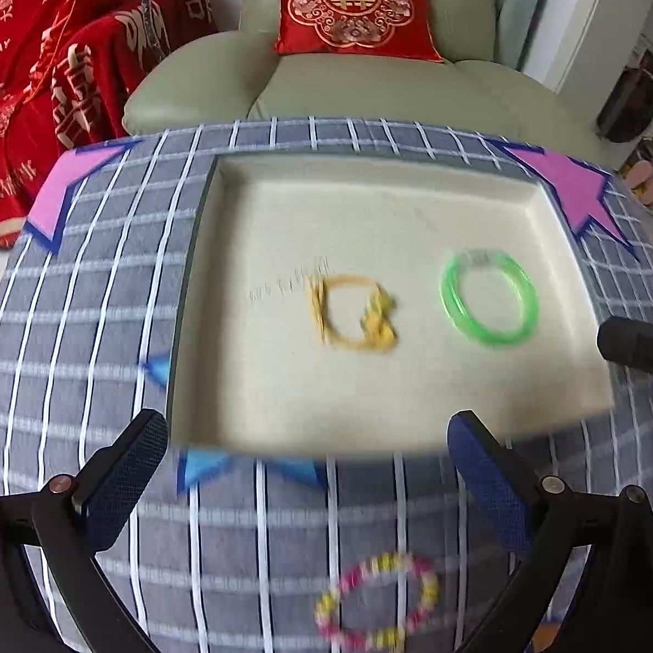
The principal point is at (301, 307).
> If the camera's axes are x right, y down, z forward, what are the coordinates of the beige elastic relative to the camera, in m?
(0.044, 0.013, 0.202)
